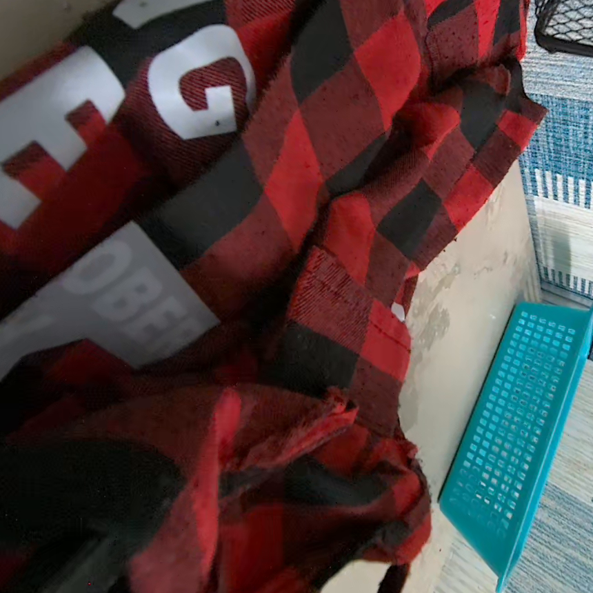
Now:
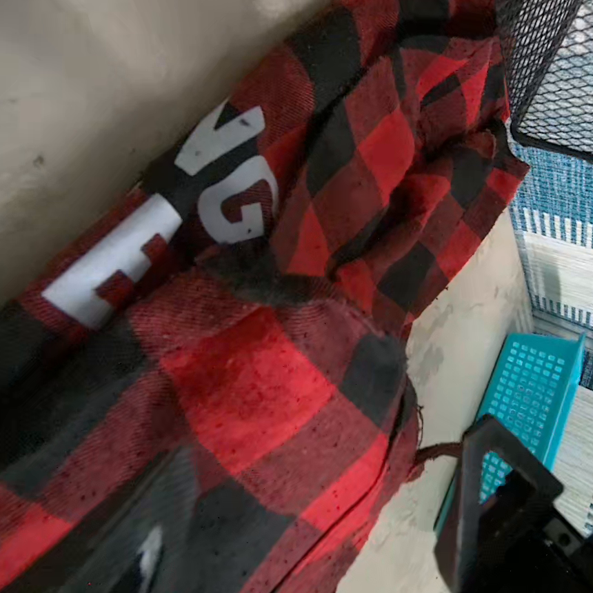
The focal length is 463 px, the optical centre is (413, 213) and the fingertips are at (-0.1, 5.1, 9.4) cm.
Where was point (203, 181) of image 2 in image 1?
[152, 43]
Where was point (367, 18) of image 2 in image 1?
out of view
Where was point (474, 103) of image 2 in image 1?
[487, 27]
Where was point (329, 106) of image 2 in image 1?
out of view
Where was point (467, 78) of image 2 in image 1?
out of view
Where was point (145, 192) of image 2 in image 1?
[72, 44]
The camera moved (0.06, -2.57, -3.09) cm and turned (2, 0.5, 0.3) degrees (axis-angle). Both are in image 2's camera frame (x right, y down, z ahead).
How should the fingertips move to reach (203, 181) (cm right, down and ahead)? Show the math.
Same point in image 1: (152, 43)
Lens distortion: small
With the camera's turn undone = (152, 43) rotated by (-2, -0.5, -0.3) degrees = (149, 62)
Shift in y = 62 - 181 = -119 px
Pixels from centre = 62 - 213 = -151 px
Depth = (focal length * move down - pixels from centre * move ahead) / shift = (463 * (-2.57) - (-151) * (-3.09)) / (-119) = (-1189.91 - 466.59) / (-119) = -1656.5 / (-119) = 13.9 cm
Right of the camera = (x - centre x) * depth / focal length = (203 - 413) * 13.9 / 463 = -6.3 cm
Down from the camera = (y - centre y) * depth / focal length = (181 - 213) * 13.9 / 463 = -1.0 cm
From the fingertips = (right, down, depth) - fingertips = (-6.3, -1.0, 13.9) - (-0.1, 5.1, 9.4) = (-6.2, -6.1, 4.5) cm
Between the fingers? no
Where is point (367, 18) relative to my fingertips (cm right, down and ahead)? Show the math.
Same point in image 1: out of view, so can't triangulate
Depth ~ 21.2 cm
Right of the camera ~ -2.1 cm
Down from the camera ~ -8.4 cm
From the fingertips = (right, down, depth) - fingertips = (-2.1, -8.4, 21.2) - (-0.1, 5.1, 9.4) = (-2.0, -13.5, 11.8) cm
Between the fingers? no
